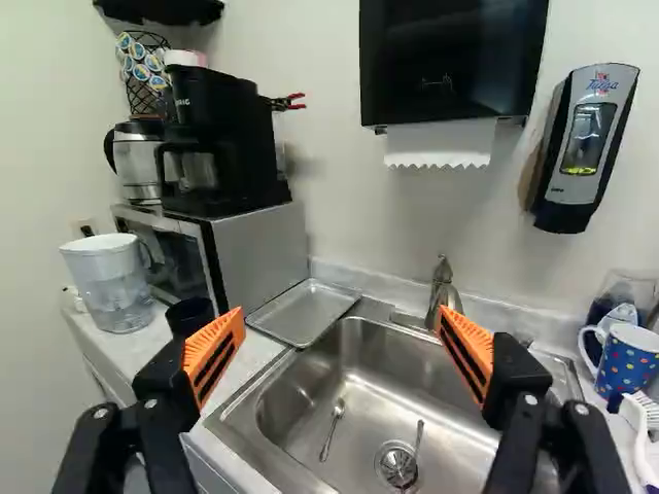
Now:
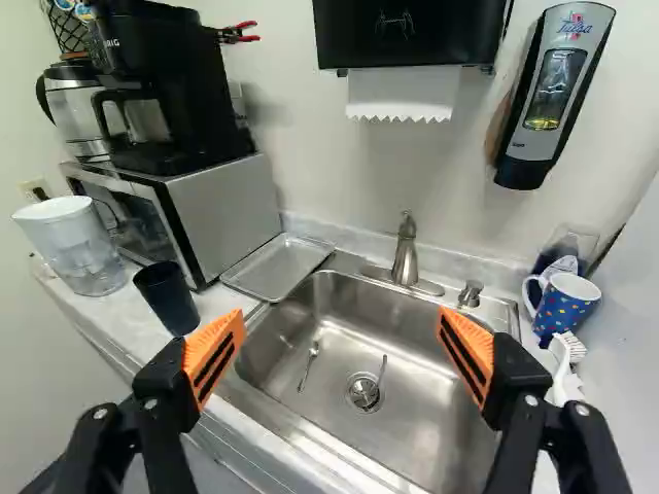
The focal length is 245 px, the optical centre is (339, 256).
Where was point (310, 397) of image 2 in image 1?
[335, 467]
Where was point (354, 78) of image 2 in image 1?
[392, 134]
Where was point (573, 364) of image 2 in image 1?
[651, 432]
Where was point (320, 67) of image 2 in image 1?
[363, 124]
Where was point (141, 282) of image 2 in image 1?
[172, 317]
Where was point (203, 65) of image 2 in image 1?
[256, 125]
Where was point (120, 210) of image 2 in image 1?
[160, 250]
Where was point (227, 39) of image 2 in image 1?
[277, 107]
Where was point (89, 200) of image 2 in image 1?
[133, 237]
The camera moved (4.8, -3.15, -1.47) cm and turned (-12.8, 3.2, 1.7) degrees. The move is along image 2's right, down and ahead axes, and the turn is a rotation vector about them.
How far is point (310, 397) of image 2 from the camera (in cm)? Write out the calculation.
Match in image 1: (335, 467)
Lens distortion: small
Without the rotation = (335, 467) rotated by (12.8, -3.2, -1.7) degrees = (327, 386)
Parallax in x = 327 - 310 = 17 px
Pixels from centre = 327 - 339 = -12 px
Depth = (focal length * move right - pixels from centre * move ahead) / parallax = (245 * 4.8 - (-12) * (-1.47)) / 17 = (1176 - 17.64) / 17 = 1158.36 / 17 = 68.1 cm
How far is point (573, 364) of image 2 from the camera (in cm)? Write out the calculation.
Match in image 1: (651, 432)
Lens distortion: too large to triangulate
Estimated depth: about 50.7 cm
